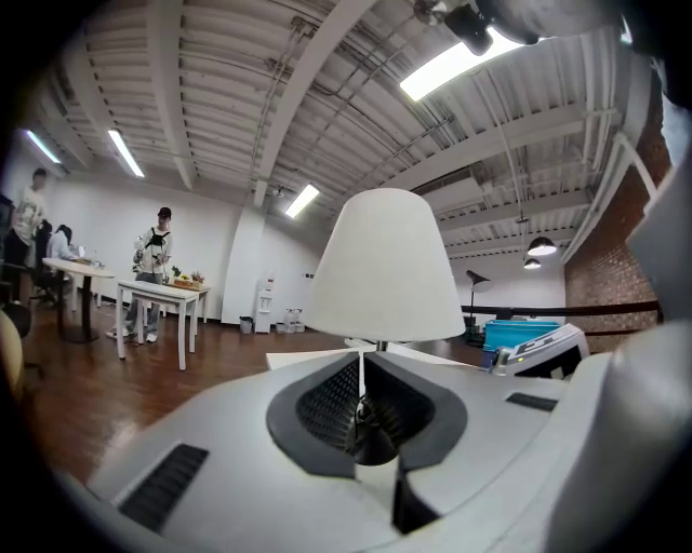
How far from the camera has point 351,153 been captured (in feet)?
6.546

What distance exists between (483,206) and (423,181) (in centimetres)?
175.3

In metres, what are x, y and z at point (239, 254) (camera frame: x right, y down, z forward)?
(-2.289, -0.346, 2.761)

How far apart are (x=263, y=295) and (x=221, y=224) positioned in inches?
67.33

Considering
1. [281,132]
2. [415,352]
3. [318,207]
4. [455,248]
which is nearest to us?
[415,352]

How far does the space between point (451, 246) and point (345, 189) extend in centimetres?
385.3

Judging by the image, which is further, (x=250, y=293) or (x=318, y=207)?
(x=318, y=207)

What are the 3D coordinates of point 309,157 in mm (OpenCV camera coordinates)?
(-706, -1719, 2083)

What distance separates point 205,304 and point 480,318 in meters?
6.530

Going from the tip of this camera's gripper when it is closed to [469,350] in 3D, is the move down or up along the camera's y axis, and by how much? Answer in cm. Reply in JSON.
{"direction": "down", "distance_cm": 35.0}

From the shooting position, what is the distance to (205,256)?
2.479 meters

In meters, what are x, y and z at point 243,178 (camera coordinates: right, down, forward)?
(-2.181, -1.804, 2.511)

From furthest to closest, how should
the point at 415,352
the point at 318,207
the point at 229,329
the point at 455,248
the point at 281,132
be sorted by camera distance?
the point at 455,248
the point at 318,207
the point at 229,329
the point at 281,132
the point at 415,352

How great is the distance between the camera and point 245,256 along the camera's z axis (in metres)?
2.839

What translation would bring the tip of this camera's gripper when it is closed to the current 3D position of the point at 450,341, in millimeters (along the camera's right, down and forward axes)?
(556, 371, 755)

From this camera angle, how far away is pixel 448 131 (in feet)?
4.580

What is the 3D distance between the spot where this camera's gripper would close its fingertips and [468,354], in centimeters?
81.2

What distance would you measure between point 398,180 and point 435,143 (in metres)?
0.782

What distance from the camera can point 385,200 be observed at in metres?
0.170

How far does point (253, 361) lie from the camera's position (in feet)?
5.326

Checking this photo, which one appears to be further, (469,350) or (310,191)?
(310,191)

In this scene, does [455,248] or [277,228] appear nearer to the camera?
[277,228]

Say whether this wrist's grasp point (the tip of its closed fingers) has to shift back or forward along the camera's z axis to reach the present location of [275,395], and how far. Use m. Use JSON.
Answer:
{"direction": "back", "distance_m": 0.059}

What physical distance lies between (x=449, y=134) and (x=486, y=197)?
1.600 meters

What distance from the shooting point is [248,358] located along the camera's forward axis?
1667mm

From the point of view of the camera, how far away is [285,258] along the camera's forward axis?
345.9 cm

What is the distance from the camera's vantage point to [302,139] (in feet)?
5.769
